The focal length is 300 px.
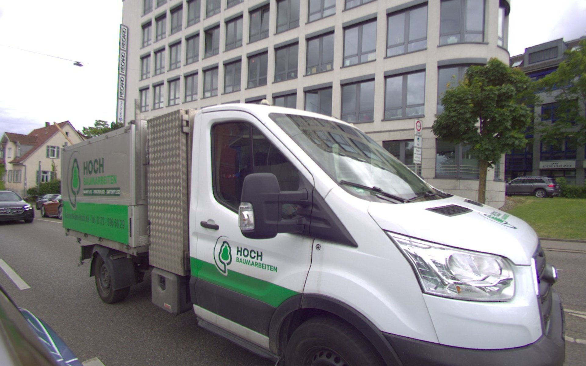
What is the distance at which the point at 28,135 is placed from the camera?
2245 inches

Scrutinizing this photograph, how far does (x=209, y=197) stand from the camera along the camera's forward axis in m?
3.12

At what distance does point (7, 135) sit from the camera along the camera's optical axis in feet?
158

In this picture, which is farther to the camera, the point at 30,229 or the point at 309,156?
the point at 30,229

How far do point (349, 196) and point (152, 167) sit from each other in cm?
201

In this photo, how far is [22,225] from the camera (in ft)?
41.3

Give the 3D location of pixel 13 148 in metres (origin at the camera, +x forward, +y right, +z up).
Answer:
(47.18, -42.57, 5.08)

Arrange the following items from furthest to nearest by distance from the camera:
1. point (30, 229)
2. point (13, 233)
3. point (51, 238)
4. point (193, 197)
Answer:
point (30, 229) → point (13, 233) → point (51, 238) → point (193, 197)

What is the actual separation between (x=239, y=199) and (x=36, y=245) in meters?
7.62

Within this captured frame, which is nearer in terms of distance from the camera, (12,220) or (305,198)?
(305,198)

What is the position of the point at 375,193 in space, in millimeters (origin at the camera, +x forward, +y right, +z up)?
(3184, 915, -120)

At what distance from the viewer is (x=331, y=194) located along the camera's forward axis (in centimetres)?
258

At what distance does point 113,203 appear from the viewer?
3.58m

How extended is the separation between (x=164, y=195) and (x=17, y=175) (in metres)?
57.3

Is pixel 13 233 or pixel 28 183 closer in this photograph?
pixel 13 233

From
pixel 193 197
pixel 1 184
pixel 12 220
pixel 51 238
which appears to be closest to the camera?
pixel 193 197

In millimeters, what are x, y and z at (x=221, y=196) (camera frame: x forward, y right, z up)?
(3452, -763, -161)

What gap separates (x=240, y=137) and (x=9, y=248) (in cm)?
838

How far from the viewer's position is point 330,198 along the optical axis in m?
2.41

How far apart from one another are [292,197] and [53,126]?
2515 inches

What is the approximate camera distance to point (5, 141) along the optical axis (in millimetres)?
49933

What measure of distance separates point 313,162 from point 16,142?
5858 cm

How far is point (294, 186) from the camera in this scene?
2.61 m
